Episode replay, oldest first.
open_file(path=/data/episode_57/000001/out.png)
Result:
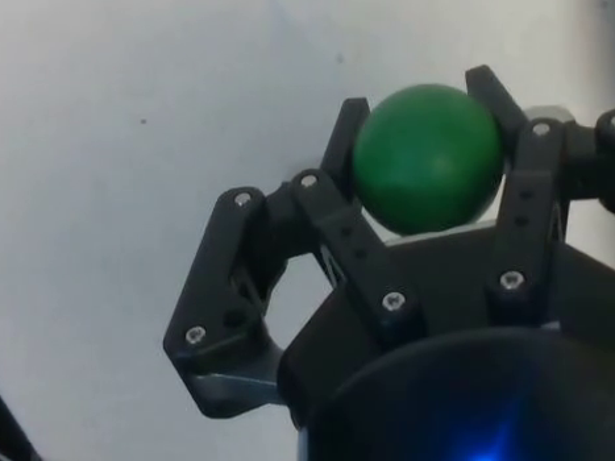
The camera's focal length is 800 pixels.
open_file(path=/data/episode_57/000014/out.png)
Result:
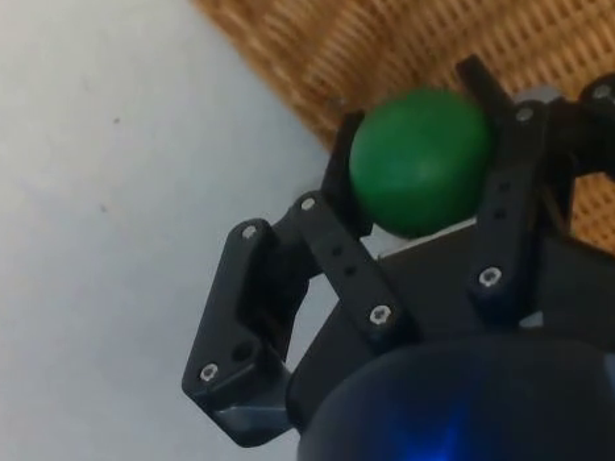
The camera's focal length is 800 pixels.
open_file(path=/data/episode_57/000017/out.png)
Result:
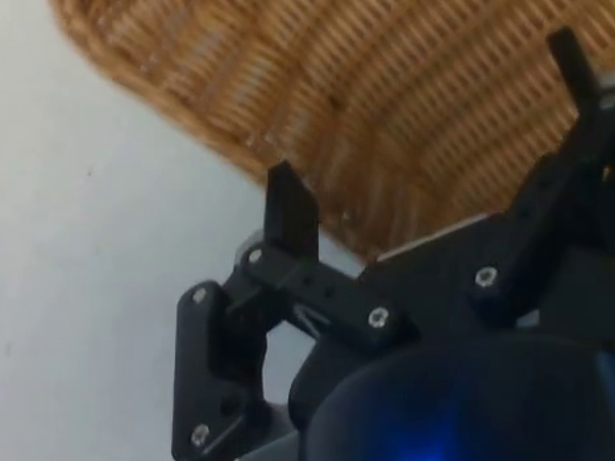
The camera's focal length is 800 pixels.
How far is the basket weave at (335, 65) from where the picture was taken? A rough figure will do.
346mm
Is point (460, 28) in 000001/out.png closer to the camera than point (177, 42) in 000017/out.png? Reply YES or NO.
NO
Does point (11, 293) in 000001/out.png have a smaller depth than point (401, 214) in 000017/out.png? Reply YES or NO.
NO
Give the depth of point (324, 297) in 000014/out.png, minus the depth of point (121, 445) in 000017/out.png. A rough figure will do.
-122mm
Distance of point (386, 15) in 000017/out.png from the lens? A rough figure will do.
328mm
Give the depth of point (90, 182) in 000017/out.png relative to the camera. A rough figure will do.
420mm
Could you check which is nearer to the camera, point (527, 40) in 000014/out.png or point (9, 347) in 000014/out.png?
Point (527, 40) in 000014/out.png
